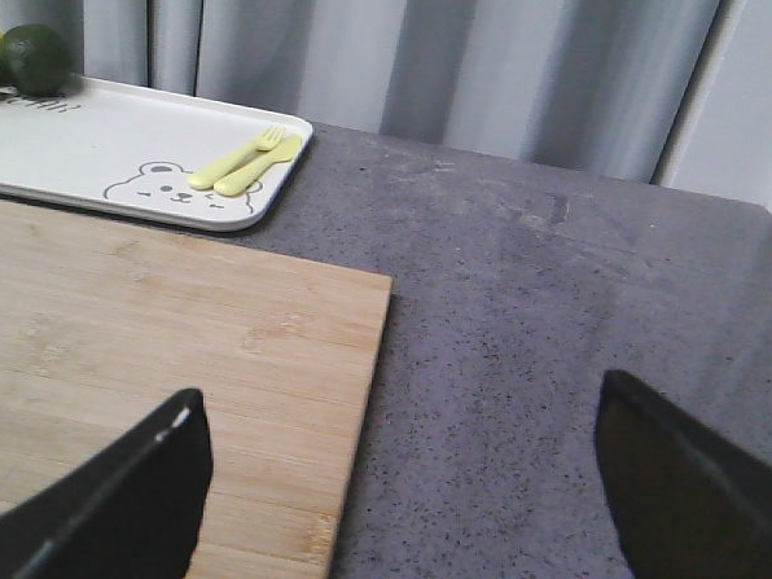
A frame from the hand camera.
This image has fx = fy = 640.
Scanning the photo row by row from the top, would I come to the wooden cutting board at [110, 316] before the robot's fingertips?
Yes.
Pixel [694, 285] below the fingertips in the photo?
No.
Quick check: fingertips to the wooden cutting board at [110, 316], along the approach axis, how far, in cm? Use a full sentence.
For the fingertips to be even with the wooden cutting board at [110, 316], the arm must advance 22 cm.
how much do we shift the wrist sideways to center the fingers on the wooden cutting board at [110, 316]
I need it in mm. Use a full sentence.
To line the gripper up with the wooden cutting board at [110, 316], it needs to move 164 mm to the left.
